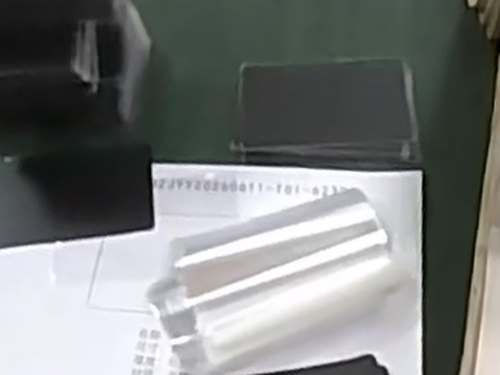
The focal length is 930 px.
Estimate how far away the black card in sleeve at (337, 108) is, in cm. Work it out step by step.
Opposite edges: (236, 115), (416, 115)
Real size ≈ 9.4 cm
Apparent size = 416 - 236 = 180 px
Distance from the camera = focal length × real size / apparent size = 930 × 9.4 / 180 = 48.6 cm
